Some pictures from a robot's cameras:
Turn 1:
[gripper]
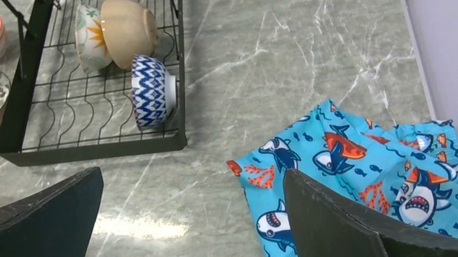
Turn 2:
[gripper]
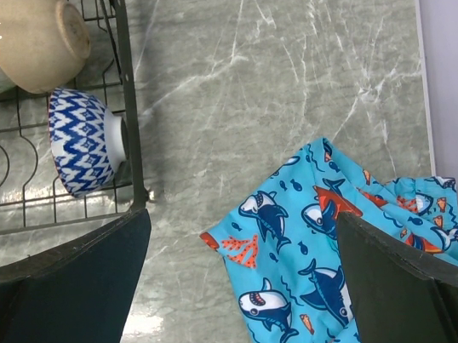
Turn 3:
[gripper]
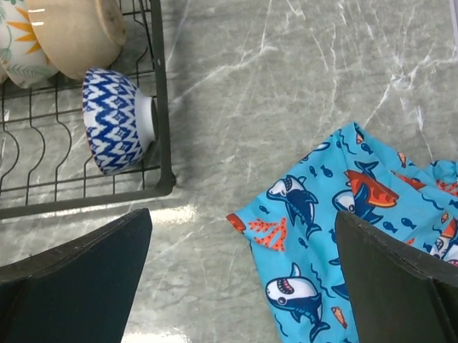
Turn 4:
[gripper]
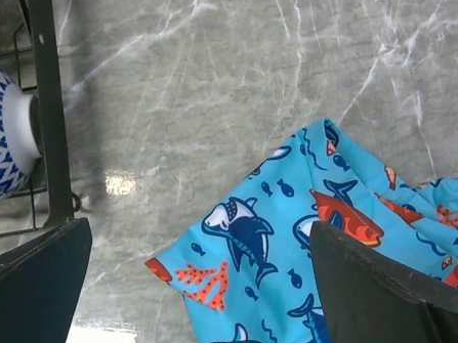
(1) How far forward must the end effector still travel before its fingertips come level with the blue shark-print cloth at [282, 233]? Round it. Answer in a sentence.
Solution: The fingertips would come level with the blue shark-print cloth at [282, 233] after a forward move of 11 cm.
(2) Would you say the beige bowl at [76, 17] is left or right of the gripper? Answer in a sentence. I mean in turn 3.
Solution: To reach the beige bowl at [76, 17], the hand has to go left.
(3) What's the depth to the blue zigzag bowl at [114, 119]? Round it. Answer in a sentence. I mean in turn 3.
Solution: The distance between the lens and the blue zigzag bowl at [114, 119] is 32 cm.
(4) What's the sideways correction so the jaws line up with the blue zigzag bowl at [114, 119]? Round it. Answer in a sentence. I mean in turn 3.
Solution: To be in line with the blue zigzag bowl at [114, 119], the fingertips should slide 13 cm left.
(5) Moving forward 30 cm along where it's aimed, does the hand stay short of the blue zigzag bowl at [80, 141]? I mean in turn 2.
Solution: No.
